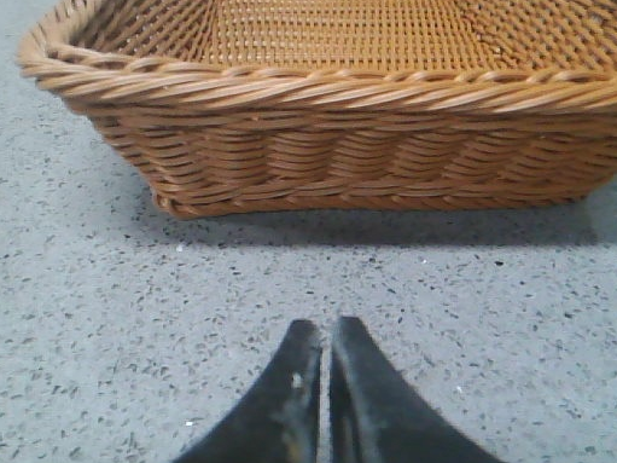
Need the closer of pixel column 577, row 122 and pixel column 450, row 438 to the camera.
pixel column 450, row 438
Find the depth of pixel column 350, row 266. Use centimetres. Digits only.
21
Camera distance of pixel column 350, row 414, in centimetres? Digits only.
8
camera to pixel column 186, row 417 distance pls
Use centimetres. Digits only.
16
